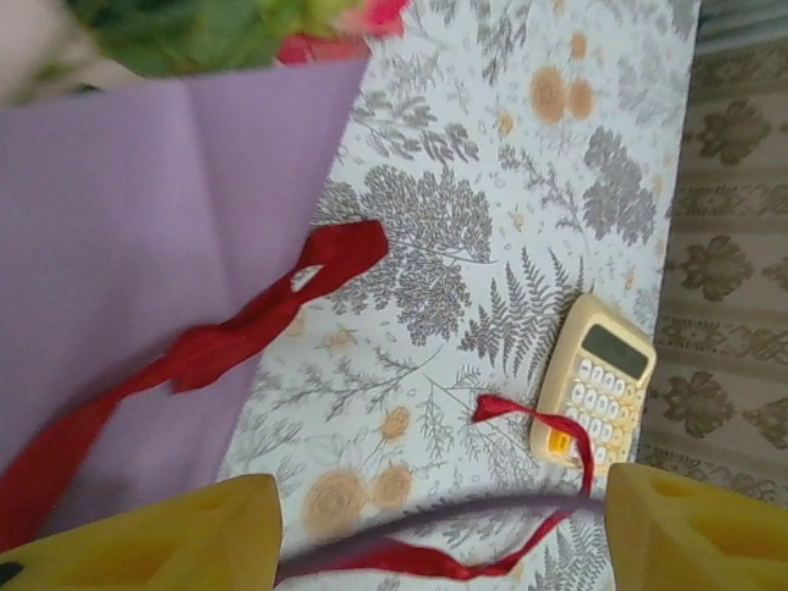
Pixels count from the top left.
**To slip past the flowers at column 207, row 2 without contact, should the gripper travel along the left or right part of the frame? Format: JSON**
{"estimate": "right"}

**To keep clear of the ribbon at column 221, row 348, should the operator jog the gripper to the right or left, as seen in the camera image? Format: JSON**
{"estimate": "right"}

